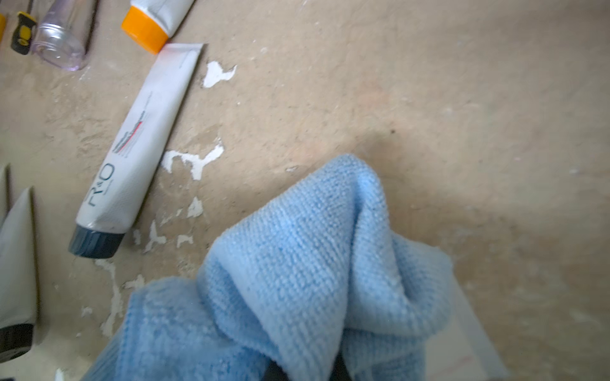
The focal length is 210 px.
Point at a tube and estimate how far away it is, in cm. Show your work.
Pixel: (113, 200)
Edges: (87, 257), (186, 44)
Apparent span = √((186 - 87)² + (257 - 44)²) = 235 px
Actual span ≈ 16.9 cm
Distance = focal length × actual span / apparent span = 210 × 16.9 / 235 = 15.1 cm
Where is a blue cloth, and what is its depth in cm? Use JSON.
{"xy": [318, 240], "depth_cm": 7.0}
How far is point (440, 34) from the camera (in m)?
0.11
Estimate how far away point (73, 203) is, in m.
0.21
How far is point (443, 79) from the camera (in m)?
0.11
